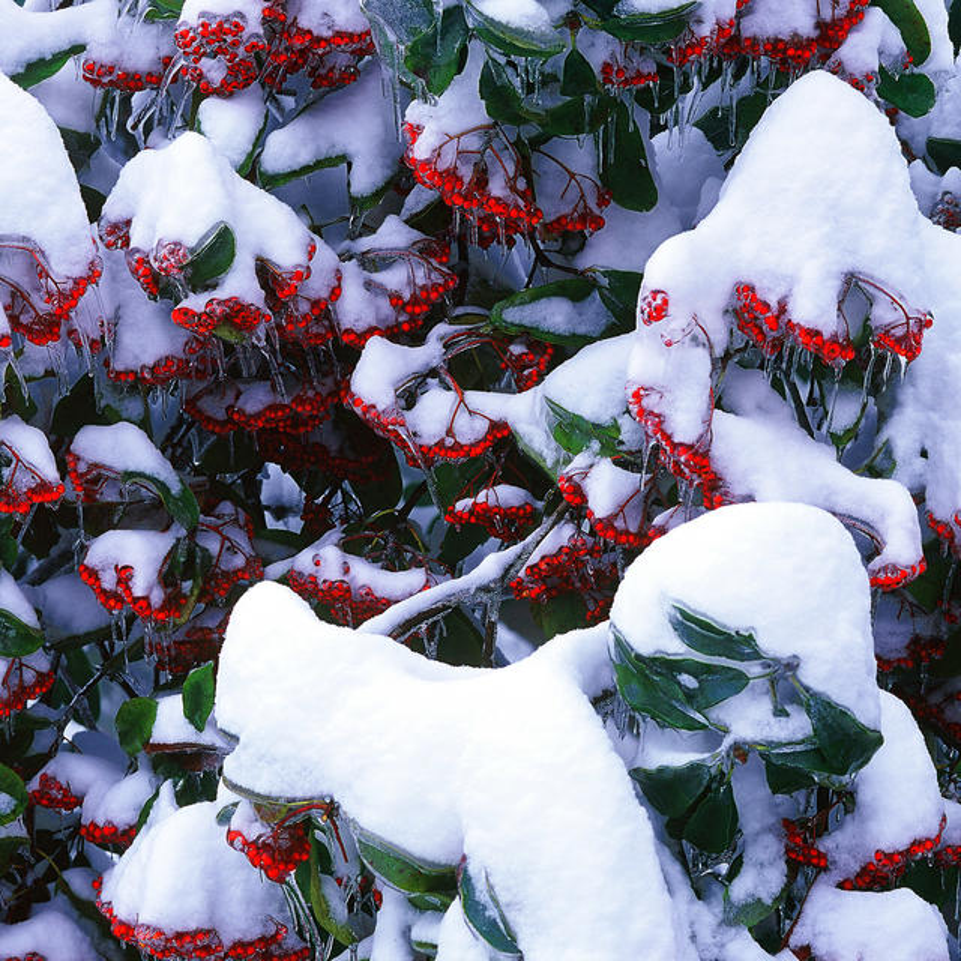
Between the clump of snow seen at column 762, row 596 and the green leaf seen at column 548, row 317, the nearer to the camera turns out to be the clump of snow.
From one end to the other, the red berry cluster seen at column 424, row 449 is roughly 91 mm.
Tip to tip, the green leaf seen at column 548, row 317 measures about 87 mm.
